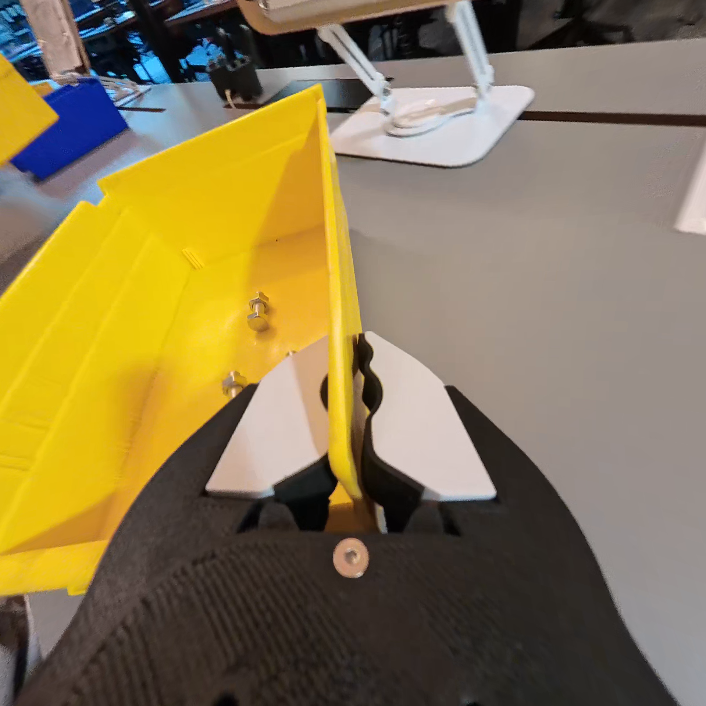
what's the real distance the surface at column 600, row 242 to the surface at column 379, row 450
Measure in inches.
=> Roughly 9.8 inches
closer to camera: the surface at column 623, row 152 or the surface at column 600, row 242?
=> The surface at column 600, row 242
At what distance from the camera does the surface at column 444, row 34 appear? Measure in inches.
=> Roughly 82.7 inches
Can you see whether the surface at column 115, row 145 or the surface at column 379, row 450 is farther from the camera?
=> The surface at column 115, row 145
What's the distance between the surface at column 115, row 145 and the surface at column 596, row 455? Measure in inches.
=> Roughly 42.5 inches
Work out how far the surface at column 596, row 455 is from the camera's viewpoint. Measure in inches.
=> Roughly 5.9 inches
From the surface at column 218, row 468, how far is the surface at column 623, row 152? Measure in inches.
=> Roughly 15.2 inches
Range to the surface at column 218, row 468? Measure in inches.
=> Roughly 2.7 inches
